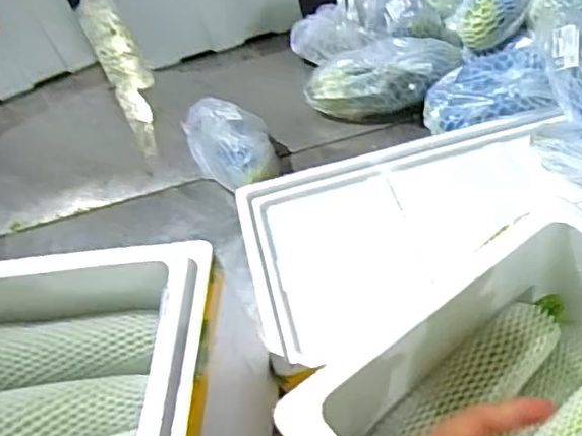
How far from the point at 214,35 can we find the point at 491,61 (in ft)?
1.648

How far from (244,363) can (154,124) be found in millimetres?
562

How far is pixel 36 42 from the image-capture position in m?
1.134

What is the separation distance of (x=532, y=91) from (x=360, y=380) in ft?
1.874

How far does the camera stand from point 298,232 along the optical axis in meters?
0.781

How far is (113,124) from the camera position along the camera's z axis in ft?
3.720

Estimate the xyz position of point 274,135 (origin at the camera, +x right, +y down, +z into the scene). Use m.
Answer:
(-0.014, -0.124, 0.972)

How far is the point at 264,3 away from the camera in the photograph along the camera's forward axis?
110.9 cm

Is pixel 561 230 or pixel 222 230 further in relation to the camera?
pixel 222 230

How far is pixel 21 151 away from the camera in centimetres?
107.7

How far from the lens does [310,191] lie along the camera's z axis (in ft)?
2.692

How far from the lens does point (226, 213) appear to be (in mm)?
866

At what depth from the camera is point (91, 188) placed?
969mm

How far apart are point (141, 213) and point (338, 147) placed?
0.298 m

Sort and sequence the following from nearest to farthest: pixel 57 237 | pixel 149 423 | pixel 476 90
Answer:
pixel 149 423 → pixel 476 90 → pixel 57 237

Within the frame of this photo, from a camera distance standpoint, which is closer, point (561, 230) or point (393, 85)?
point (561, 230)

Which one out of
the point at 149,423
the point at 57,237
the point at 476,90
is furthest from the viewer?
the point at 57,237

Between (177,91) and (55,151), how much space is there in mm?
209

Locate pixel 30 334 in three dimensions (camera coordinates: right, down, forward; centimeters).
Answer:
(-20.4, 9.9, 55.2)

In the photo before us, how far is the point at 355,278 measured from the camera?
2.398 feet

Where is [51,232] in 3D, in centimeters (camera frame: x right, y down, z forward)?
(-31.6, 2.5, 94.0)

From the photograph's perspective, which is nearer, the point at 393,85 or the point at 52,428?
the point at 52,428

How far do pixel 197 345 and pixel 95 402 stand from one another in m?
0.103
